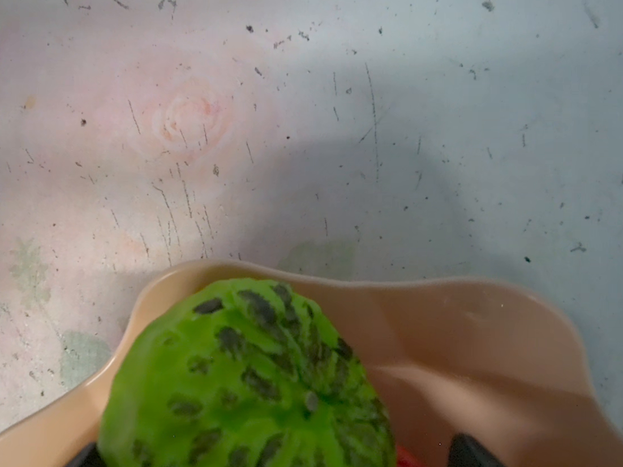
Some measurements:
- Give me the depth of the spot at x=618, y=236. Answer in a sentence.
- It's roughly 17.3 centimetres from the lens.
- Give the depth of the spot at x=452, y=353 relative to the camera. Tell me briefly.
- Somewhere near 13.0 centimetres.
- What's the distance to the spot at x=244, y=308 from the camera position? Tell me briefly.
- Around 8.6 centimetres.
- Estimate the distance between the camera and the spot at x=448, y=247. Answer in a sentence.
- The camera is 17.6 centimetres from the spot at x=448, y=247.
- How far into the scene is the spot at x=347, y=47, counting from the camera? Tell me briefly.
- Looks like 18.1 centimetres.
- Give me the direct distance from the spot at x=476, y=100 to the spot at x=347, y=47. Tell me briefly.
- Estimated: 6.2 centimetres.
- Measure the straight-line distance from the spot at x=452, y=353 to the spot at x=618, y=236. Answer in a sentence.
- They're about 9.9 centimetres apart.
